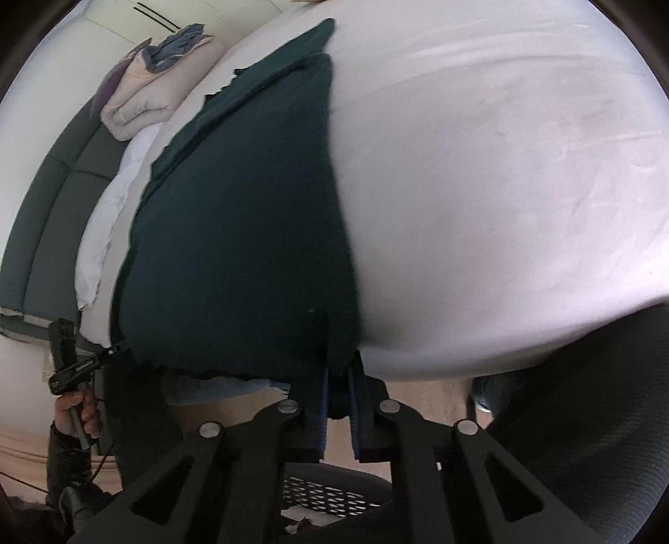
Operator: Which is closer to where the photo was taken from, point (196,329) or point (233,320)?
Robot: point (233,320)
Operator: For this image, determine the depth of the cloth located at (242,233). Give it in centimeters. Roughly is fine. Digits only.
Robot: 15
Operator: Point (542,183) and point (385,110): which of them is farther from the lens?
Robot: point (385,110)
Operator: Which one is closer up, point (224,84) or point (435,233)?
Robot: point (435,233)
